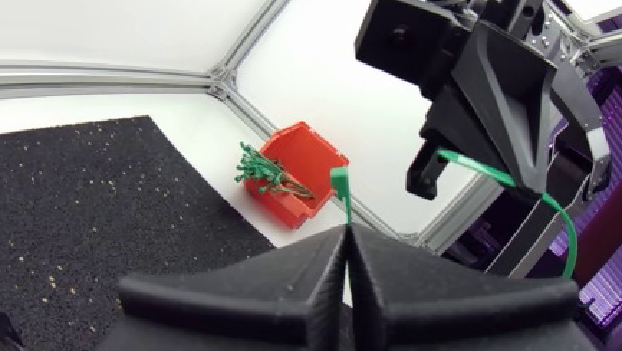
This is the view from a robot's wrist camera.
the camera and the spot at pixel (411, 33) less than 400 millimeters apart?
Yes
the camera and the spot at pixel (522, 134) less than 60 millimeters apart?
No
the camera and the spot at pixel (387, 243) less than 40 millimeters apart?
No
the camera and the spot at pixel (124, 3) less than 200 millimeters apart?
No
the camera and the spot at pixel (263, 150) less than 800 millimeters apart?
Yes
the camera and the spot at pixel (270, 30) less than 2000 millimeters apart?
Yes
